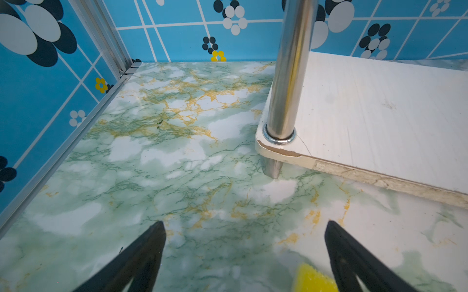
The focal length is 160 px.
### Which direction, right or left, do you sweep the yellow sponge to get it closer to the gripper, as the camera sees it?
left

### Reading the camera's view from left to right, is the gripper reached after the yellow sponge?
no

